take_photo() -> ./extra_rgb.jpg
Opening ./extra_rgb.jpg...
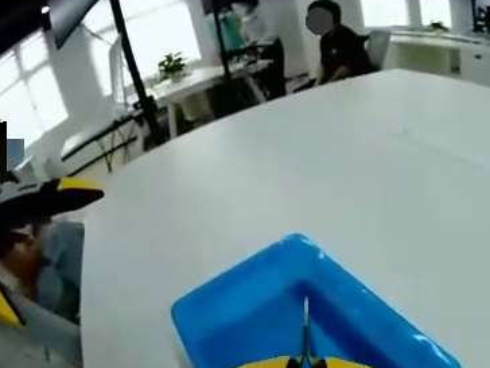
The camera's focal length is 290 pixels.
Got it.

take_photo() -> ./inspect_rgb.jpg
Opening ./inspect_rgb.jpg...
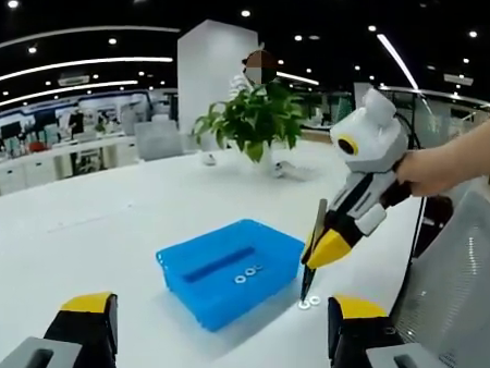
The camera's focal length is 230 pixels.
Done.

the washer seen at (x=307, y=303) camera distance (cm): 25
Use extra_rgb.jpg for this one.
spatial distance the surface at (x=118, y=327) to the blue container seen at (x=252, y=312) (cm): 16
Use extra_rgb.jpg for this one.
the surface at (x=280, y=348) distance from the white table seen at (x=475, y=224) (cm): 24
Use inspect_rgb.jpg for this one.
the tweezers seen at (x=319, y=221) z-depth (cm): 25
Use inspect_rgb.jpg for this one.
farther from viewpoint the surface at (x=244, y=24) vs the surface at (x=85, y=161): surface at (x=85, y=161)
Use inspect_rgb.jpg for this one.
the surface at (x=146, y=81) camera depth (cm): 443
